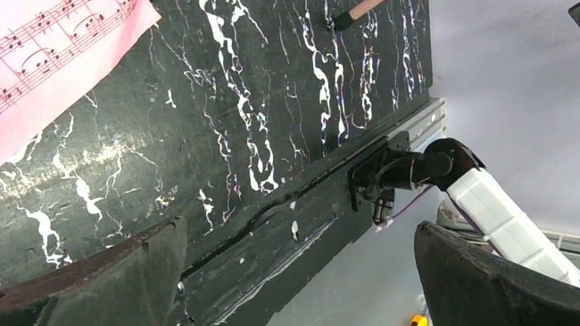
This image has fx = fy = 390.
In which direction and by how much should the end effector translate sideways to align with the pink page?
left 154 mm

what depth is the pink page at
~227 mm

